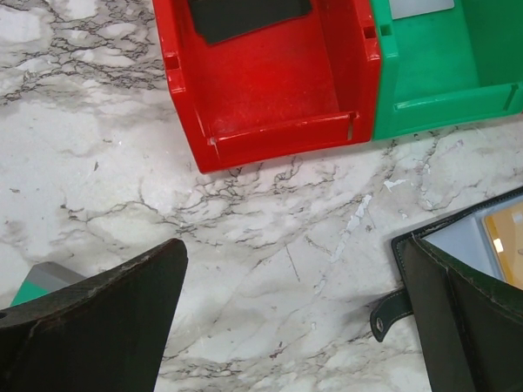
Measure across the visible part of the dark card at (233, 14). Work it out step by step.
True span ≈ 8.6 cm
Endpoints: (191, 14), (306, 14)
Apparent span = 306 - 191 = 115 px
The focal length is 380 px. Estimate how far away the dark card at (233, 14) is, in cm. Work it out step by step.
Distance from the camera = focal length * true span / apparent span = 380 * 8.6 / 115 = 28.4 cm
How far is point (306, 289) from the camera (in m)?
0.286
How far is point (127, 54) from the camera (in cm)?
27.3
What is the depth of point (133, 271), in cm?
10.5
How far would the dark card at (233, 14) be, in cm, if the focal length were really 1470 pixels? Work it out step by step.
Distance from the camera = focal length * true span / apparent span = 1470 * 8.6 / 115 = 109.9 cm
